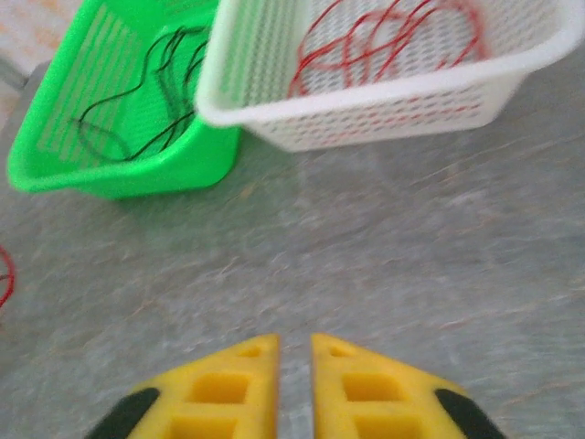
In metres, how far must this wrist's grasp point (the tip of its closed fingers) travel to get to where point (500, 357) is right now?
0.201

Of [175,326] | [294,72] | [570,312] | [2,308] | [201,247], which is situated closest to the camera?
[570,312]

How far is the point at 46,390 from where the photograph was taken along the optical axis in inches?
14.20

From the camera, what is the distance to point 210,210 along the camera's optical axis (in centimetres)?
37.7

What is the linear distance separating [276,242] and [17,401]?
0.321 metres

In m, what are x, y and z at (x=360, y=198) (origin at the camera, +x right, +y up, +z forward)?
(0.057, 0.016, 0.317)

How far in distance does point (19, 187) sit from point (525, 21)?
1.526 ft

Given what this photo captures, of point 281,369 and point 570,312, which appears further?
point 281,369

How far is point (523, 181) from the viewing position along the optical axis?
0.891 ft

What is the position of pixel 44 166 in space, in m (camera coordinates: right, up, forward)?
(-0.283, 0.056, 0.397)

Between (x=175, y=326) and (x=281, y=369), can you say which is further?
(x=175, y=326)

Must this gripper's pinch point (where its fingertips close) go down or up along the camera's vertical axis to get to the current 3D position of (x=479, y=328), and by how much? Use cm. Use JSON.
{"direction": "down", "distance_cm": 4.2}

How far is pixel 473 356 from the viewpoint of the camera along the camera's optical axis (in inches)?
9.36

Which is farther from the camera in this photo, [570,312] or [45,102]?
[45,102]

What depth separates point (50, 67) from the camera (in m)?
0.436

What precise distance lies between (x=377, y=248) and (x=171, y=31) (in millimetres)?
478

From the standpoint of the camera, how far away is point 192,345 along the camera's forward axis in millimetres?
319

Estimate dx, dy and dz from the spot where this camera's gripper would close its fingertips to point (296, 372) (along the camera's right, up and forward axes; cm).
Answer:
(0.0, -8.6, 18.3)

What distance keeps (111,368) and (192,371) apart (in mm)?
336

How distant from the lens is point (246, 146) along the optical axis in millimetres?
395

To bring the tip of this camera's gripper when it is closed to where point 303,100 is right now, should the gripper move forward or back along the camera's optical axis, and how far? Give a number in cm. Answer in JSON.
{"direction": "forward", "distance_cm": 15.1}

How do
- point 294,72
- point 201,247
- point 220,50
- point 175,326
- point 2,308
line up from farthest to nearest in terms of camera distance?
point 2,308 → point 294,72 → point 201,247 → point 175,326 → point 220,50

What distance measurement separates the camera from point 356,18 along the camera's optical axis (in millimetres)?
404

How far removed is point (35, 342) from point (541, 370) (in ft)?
1.570

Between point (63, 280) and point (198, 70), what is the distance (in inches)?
12.28

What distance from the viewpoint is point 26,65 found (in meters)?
0.713

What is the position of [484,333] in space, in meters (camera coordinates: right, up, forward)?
(0.128, -0.079, 0.240)
